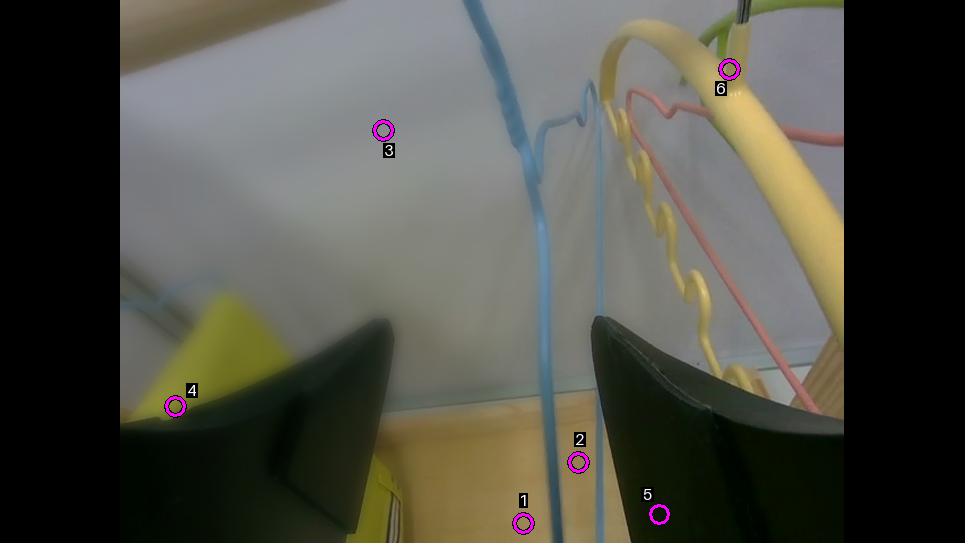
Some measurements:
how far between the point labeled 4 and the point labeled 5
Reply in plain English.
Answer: About 34.0 cm apart.
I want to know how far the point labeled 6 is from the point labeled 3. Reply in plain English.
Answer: They're about 30.4 cm apart.
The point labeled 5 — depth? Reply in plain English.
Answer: Maybe 8.9 cm.
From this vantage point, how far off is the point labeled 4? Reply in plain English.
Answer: It's roughly 30.9 cm from the lens.
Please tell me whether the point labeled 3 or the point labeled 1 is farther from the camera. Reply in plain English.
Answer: I think the point labeled 1.
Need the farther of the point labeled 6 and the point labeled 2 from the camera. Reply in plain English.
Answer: It's the point labeled 2.
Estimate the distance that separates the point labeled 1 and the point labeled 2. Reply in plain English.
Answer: That's roughly 9.6 cm.
